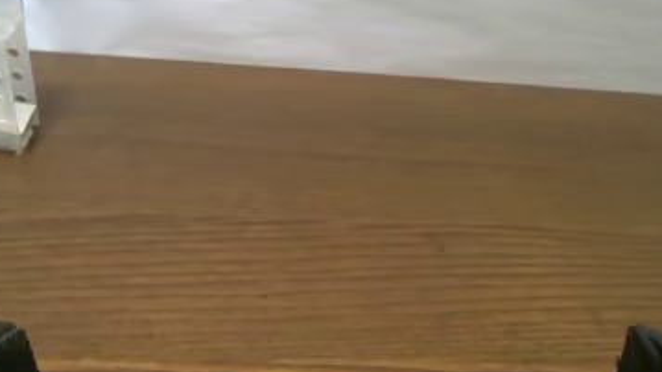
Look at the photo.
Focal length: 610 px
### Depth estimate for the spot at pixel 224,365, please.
12.0 inches from the camera.

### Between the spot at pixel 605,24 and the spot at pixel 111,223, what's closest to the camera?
I'd say the spot at pixel 111,223.

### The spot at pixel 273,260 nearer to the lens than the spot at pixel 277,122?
yes

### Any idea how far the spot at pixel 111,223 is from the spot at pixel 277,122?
7.4 inches

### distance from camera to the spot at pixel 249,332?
It's about 12.8 inches away.

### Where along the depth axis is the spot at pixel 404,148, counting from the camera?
Around 20.4 inches.

